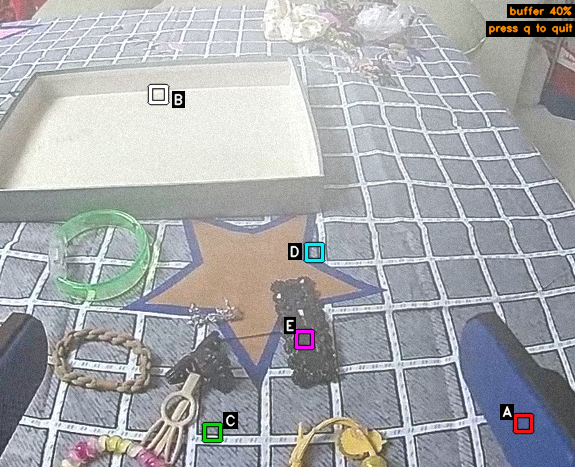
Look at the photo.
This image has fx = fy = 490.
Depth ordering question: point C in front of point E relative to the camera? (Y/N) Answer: Y
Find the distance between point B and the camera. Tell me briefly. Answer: Point B sits about 49.3 cm away.
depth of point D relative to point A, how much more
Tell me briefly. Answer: Approximately 26.6 cm.
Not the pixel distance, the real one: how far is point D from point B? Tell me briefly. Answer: Straight line: 26.7 cm.
